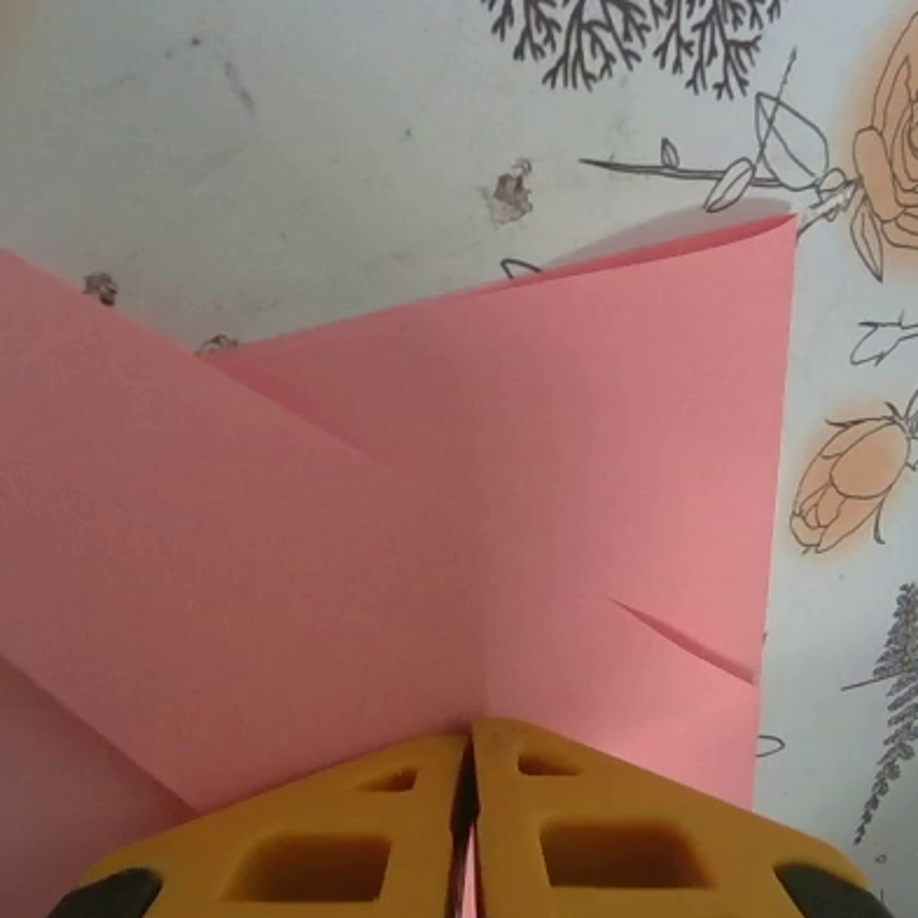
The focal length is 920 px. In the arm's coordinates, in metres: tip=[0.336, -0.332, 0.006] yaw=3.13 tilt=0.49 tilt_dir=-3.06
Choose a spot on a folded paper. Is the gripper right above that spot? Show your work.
Folded paper: pixel (290, 543)
Spot straight below the gripper: (461, 768)
Gap right in the picture ≈ -0.016 m
Gap up in the picture ≈ 0.033 m
Picture right, in the arm's axes = (cos(yaw), sin(yaw)) = (cos(3.13), sin(3.13)) = (-1.000, 0.012)
Picture up, in the arm's axes = (-sin(yaw), cos(yaw)) = (-0.012, -1.000)
Move = gap right * picture right + gap up * picture up = -0.016 * (-1.000, 0.012) + 0.033 * (-0.012, -1.000) = (0.016, -0.033) m
Goal = tip + move = (0.336, -0.332) + (0.016, -0.033) = (0.352, -0.365) m
Length of the move = sqrt(0.016^2 + (-0.033)^2) = 0.037 m
Lined up (within 0.02 m)? 0.037 >= 0.02, so no
